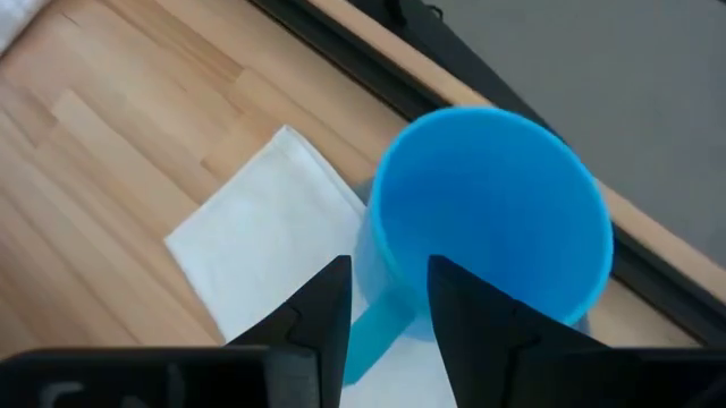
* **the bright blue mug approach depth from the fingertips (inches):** 3
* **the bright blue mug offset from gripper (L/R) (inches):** 2 right
